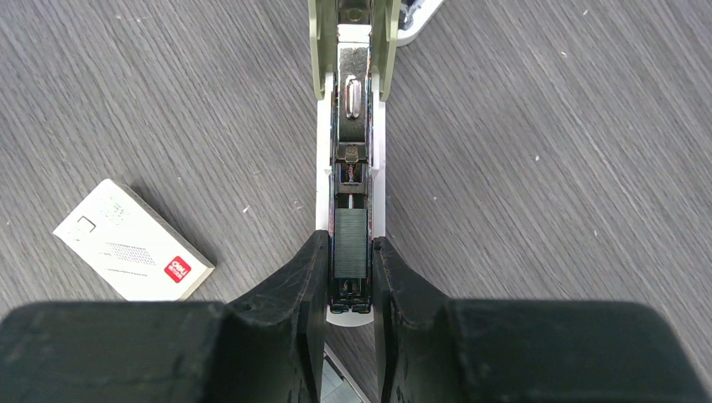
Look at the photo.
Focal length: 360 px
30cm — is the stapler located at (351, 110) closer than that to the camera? Yes.
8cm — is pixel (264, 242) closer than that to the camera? No.
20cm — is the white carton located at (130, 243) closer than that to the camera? Yes.
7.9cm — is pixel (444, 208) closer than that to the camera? No.
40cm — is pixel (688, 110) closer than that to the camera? Yes.
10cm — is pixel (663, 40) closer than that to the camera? No.
